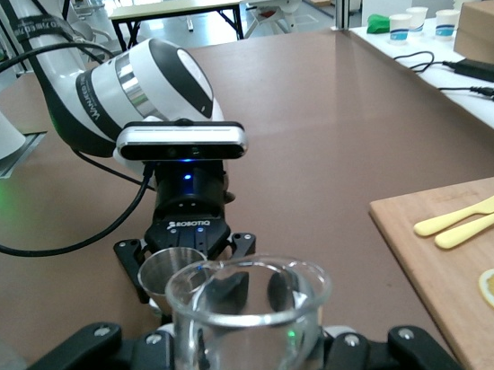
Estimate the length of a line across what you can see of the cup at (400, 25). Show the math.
True span: about 9.3 cm
Edge pixels: (400, 14), (400, 44)
Span in pixels = 44 - 14 = 30 px
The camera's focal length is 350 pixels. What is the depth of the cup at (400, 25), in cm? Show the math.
Distance from the camera = focal length * true span / span in pixels = 350 * 9.3 / 30 = 108.5 cm
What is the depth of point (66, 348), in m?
0.104
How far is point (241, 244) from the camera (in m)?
0.306
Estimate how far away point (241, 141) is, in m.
0.278
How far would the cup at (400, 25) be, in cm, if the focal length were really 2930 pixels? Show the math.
Distance from the camera = focal length * true span / span in pixels = 2930 * 9.3 / 30 = 908.3 cm
